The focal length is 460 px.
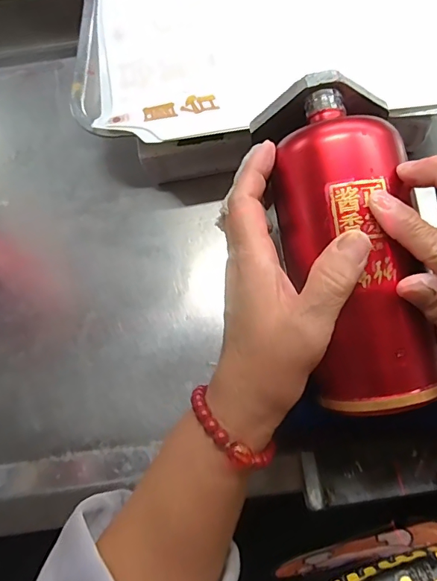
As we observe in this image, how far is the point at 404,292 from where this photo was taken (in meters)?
0.223

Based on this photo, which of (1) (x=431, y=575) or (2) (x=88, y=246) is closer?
(1) (x=431, y=575)

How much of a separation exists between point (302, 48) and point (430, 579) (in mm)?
384

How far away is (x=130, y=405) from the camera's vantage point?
1.200 feet

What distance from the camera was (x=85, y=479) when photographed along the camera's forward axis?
1.163ft

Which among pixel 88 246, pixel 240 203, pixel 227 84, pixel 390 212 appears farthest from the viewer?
pixel 88 246

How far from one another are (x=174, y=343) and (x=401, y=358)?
0.187m

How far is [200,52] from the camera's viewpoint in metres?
0.385

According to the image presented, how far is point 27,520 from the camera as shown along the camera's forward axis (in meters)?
0.351

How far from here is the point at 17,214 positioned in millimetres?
428

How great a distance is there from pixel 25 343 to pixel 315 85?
30.2cm

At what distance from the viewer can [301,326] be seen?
0.219m

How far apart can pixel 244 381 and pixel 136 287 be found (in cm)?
18.3

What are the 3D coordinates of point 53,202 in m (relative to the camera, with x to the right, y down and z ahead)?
(-0.148, -0.082, 0.425)

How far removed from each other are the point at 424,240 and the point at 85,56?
326mm

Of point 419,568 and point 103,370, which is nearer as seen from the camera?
point 419,568

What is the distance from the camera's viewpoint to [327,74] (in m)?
0.271

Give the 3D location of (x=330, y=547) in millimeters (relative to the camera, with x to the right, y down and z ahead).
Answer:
(85, 187, 363)

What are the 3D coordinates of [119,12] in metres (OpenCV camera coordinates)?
(-0.089, -0.251, 0.394)

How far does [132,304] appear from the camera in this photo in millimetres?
390

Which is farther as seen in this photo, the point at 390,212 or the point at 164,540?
the point at 164,540

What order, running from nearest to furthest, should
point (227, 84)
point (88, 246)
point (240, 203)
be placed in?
1. point (240, 203)
2. point (227, 84)
3. point (88, 246)

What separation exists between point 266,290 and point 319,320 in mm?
31
